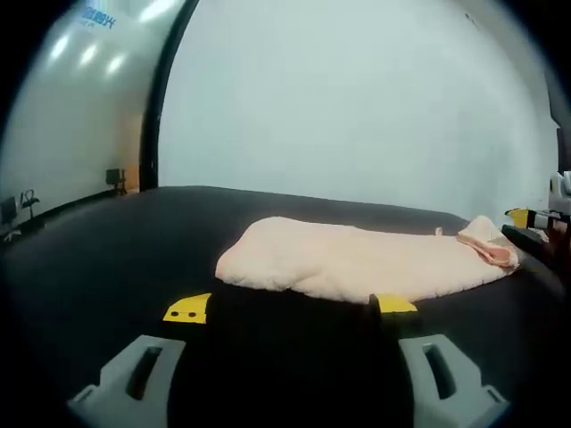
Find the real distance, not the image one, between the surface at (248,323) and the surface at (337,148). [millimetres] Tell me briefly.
Taking depth into account, the surface at (248,323) and the surface at (337,148) are 550 mm apart.
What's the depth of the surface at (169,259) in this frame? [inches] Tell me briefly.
The depth of the surface at (169,259) is 6.2 in.
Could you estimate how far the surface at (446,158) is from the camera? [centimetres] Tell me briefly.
Measured from the camera, the surface at (446,158) is 53.5 cm away.
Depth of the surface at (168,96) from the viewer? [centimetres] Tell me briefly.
In this image, the depth of the surface at (168,96) is roughly 47.0 cm.
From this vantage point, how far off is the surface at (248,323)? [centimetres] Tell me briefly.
The camera is separated from the surface at (248,323) by 8.6 cm.
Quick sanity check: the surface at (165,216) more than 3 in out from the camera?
yes
